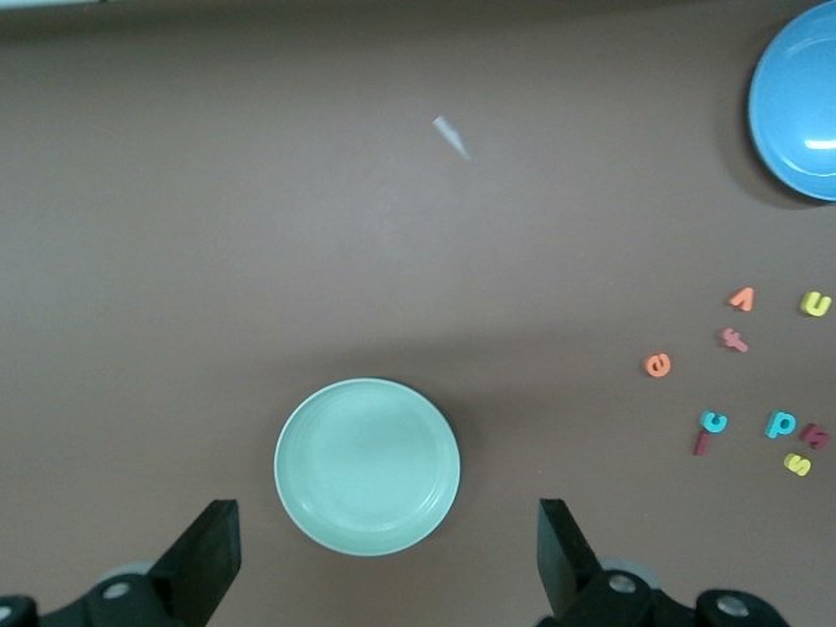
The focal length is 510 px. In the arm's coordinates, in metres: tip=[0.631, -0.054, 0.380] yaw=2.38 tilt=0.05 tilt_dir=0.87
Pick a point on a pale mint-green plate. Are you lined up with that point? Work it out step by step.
Pale mint-green plate: at (367, 451)
Where the gripper would land: (411, 328)
Gap right in the picture ≈ -0.052 m
Gap up in the picture ≈ -0.135 m
Picture right, in the arm's axes = (cos(yaw), sin(yaw)) = (cos(2.38), sin(2.38)) = (-0.724, 0.690)
Picture up, in the arm's axes = (-sin(yaw), cos(yaw)) = (-0.690, -0.724)
Move = gap right · picture right + gap up · picture up = -0.052 · (-0.724, 0.690) + (-0.135) · (-0.690, -0.724) = (0.131, 0.062) m
New position = tip + move = (0.631, -0.054) + (0.131, 0.062) = (0.762, 0.008) m
Length of the move = √(0.131² + 0.062²) = 0.145 m
Lined up (within 0.02 m)? 0.145 ≥ 0.02, so no
